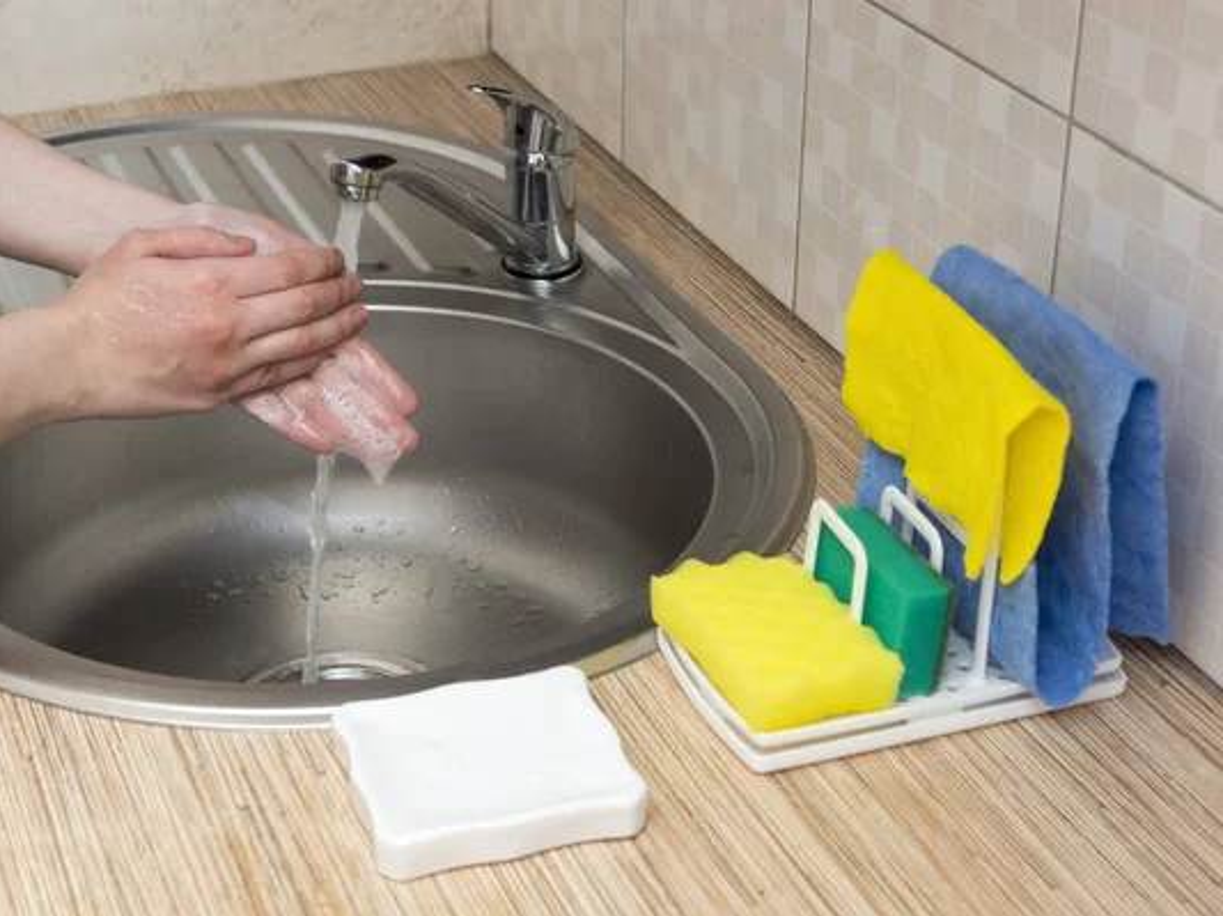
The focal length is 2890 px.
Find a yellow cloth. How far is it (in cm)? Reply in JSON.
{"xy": [953, 412], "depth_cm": 118.5}
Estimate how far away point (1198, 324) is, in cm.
121.5
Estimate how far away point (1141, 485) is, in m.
1.185
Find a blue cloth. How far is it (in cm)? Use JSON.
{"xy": [1088, 503], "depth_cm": 117.2}
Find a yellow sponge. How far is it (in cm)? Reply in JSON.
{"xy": [774, 641], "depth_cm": 119.8}
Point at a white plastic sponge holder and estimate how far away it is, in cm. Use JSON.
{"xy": [914, 715], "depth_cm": 120.3}
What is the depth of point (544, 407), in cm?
165.1
